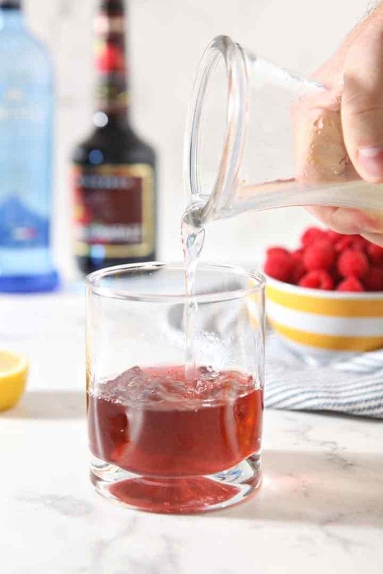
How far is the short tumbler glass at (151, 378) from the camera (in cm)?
77.6
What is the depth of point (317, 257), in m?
0.992
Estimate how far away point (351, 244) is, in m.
0.998
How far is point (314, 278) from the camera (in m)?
0.987
